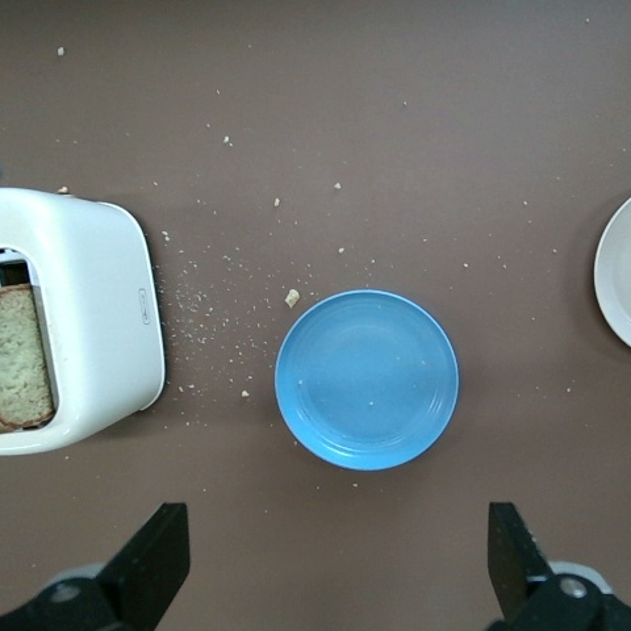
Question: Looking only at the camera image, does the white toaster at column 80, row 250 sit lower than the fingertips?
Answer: no

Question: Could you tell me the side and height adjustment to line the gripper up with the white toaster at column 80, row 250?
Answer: 238 millimeters left, 99 millimeters up

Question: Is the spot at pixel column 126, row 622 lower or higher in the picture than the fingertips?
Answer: lower

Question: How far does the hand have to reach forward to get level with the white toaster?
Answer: 274 millimeters

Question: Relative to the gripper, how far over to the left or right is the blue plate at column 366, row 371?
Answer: 2 millimeters right

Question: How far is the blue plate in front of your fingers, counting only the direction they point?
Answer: 400 millimeters

